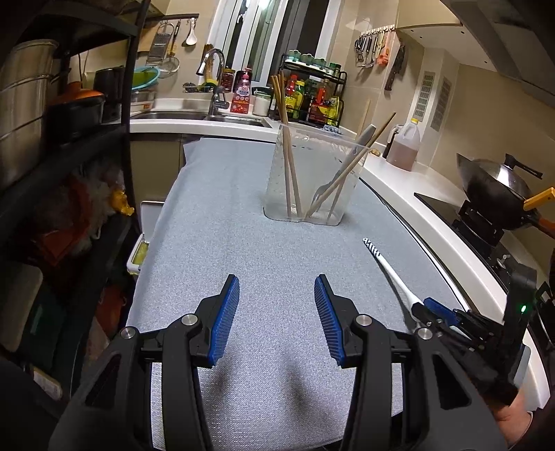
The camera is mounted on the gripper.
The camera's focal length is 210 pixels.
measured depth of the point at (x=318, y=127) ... 1045 mm.
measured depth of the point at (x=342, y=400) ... 137 mm.
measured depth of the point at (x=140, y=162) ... 690 mm.
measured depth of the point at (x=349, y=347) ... 66 mm.
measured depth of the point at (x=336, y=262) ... 299 mm.
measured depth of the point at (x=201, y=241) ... 273 mm.
